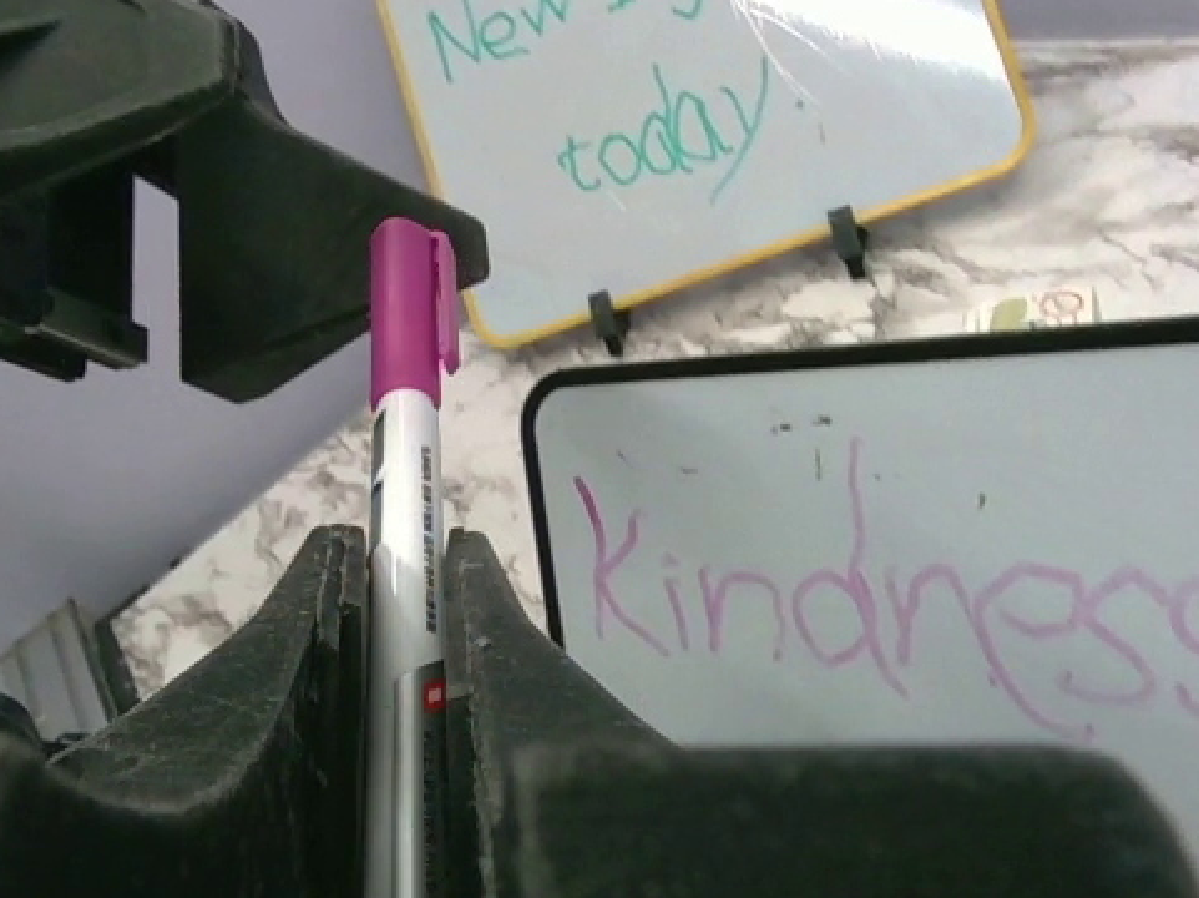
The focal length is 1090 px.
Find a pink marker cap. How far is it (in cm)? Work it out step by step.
Position in the image: (410, 248)
Opposite edges: (373, 312), (457, 310)
Apparent span = sqrt((457 - 373)^2 + (312 - 310)^2) = 84 px
Actual span ≈ 1.5 cm
Distance = focal length * actual span / apparent span = 1090 * 1.5 / 84 = 19.5 cm
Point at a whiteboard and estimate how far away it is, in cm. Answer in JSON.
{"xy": [696, 36], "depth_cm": 64.4}
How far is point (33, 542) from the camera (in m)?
0.781
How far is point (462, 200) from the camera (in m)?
0.724
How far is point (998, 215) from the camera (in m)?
0.592
